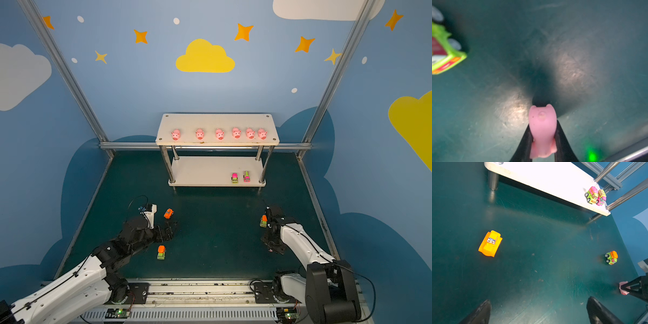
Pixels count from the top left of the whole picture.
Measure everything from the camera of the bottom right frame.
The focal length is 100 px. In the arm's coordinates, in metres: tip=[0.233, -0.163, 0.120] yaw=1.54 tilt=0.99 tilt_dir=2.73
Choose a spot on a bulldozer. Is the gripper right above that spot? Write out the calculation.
Bulldozer: at (490, 243)
Where the gripper would land: (508, 299)
Error right in the image ≈ -0.050 m
Error up in the image ≈ 0.086 m
Image right, in the arm's axes = (cos(yaw), sin(yaw)) = (cos(1.54), sin(1.54)) = (0.031, 1.000)
Image up, in the arm's axes = (-sin(yaw), cos(yaw)) = (-1.000, 0.031)
Move = error right * image right + error up * image up = -0.050 * (0.031, 1.000) + 0.086 * (-1.000, 0.031) = (-0.088, -0.047) m
New position = tip + move = (0.233, -0.163) + (-0.088, -0.047) = (0.145, -0.210) m
Length of the move = sqrt((-0.088)^2 + (-0.047)^2) = 0.100 m
Lined up (within 0.02 m)? 0.100 >= 0.02, so no
